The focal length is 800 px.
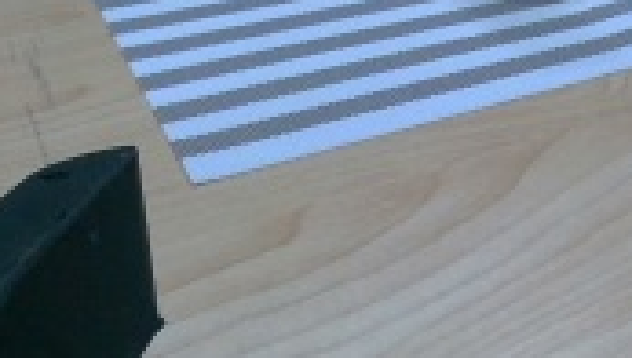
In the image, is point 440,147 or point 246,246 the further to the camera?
point 440,147

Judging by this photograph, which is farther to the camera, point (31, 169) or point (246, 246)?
point (31, 169)

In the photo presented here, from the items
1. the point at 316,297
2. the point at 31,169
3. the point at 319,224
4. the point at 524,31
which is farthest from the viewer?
the point at 524,31

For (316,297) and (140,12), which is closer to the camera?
(316,297)

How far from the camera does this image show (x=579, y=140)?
29.2 cm

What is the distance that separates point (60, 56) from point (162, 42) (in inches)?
1.58

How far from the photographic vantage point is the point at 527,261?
0.244 m

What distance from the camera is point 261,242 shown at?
0.250 metres

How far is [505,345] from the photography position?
21.9 cm

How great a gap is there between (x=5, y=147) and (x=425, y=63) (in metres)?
0.163

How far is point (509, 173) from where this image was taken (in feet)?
0.906

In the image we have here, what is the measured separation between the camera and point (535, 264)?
242mm

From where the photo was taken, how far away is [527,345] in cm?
21.8

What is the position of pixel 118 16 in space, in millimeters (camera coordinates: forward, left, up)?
(358, 83, 69)

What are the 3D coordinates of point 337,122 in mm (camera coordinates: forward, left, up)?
(300, -9, 21)

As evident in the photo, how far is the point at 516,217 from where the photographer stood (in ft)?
0.848

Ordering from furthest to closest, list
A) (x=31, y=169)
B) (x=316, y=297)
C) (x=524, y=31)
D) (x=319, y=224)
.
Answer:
(x=524, y=31) → (x=31, y=169) → (x=319, y=224) → (x=316, y=297)

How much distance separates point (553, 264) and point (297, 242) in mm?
80

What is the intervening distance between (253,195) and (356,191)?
3.4 centimetres

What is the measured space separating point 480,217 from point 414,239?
0.081ft

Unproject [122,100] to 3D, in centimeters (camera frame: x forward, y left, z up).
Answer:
(31.1, 7.1, 2.9)

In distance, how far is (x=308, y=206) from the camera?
10.35 inches

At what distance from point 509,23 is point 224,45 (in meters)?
0.128
